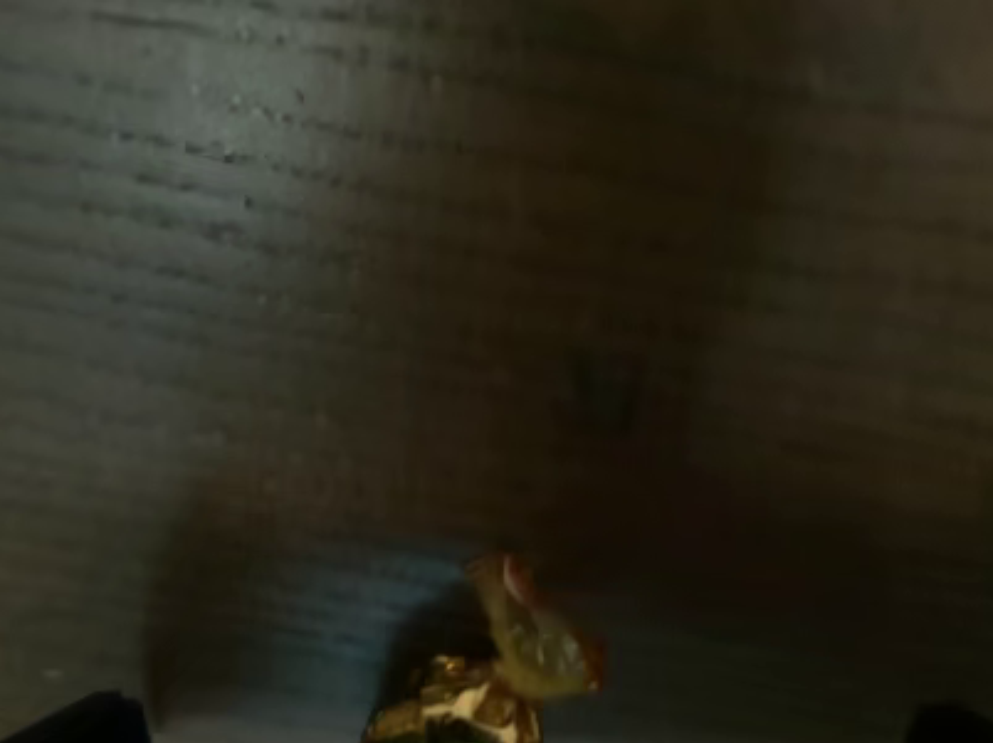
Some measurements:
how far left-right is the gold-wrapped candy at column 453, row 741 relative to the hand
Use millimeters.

9 millimetres to the left

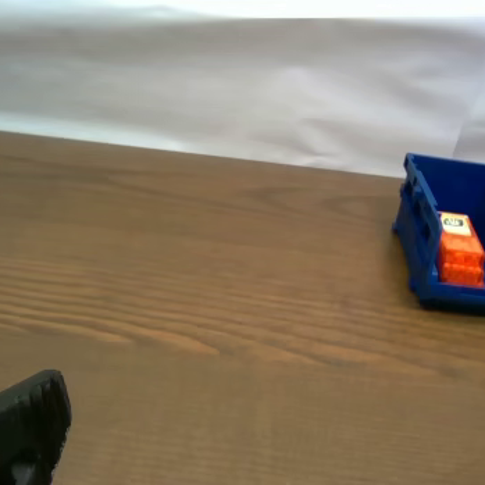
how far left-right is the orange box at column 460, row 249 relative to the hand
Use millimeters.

143 millimetres to the right

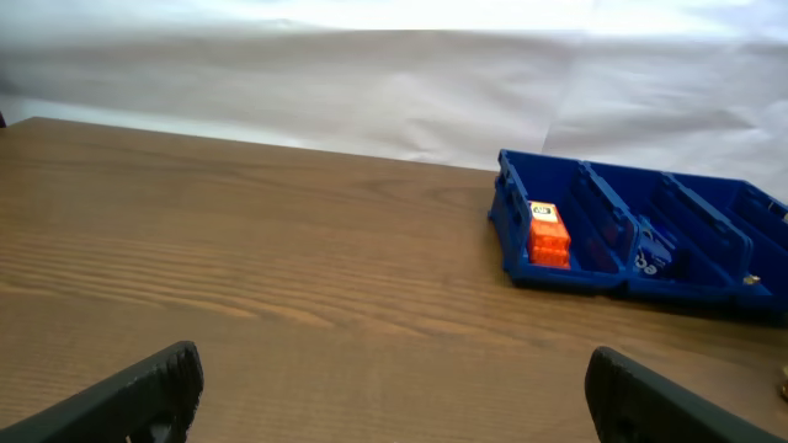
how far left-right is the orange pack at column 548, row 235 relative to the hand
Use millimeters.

143 millimetres to the right

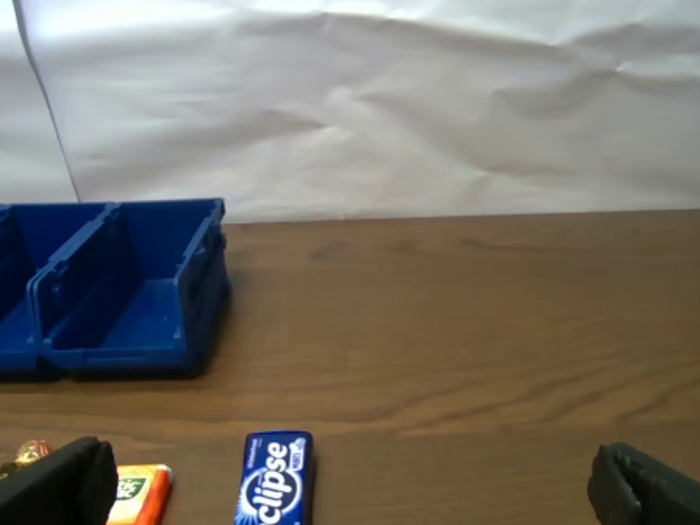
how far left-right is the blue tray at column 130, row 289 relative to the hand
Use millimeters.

214 millimetres to the left

